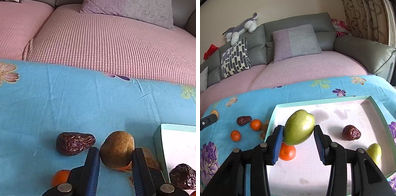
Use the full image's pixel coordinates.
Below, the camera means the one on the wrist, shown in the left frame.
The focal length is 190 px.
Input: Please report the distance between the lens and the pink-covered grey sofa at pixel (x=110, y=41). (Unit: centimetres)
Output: 51.2 centimetres
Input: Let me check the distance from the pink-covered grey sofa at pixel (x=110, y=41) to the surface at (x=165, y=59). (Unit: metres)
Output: 0.170 metres
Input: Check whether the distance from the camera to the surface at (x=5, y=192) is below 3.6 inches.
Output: nope
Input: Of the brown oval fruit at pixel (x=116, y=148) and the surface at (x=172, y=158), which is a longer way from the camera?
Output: the surface at (x=172, y=158)
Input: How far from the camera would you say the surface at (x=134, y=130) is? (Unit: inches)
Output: 11.9 inches
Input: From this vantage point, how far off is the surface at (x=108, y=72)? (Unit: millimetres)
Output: 417 millimetres
